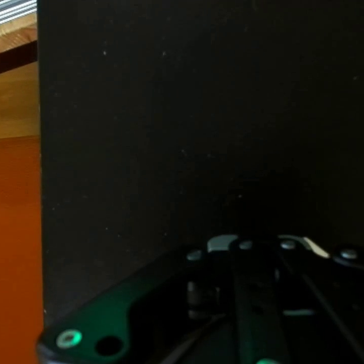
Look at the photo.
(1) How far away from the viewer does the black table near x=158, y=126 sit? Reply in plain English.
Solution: The black table near x=158, y=126 has a depth from the camera of 0.177 m.
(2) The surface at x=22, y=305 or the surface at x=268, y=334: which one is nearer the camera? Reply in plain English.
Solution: Comparing how far the surface at x=22, y=305 and the surface at x=268, y=334 are from the camera, the nearer is the surface at x=268, y=334.
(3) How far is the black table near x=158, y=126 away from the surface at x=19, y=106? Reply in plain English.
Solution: The black table near x=158, y=126 and the surface at x=19, y=106 sit about 1.126 m from each other.
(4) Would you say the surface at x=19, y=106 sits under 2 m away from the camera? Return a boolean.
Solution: True
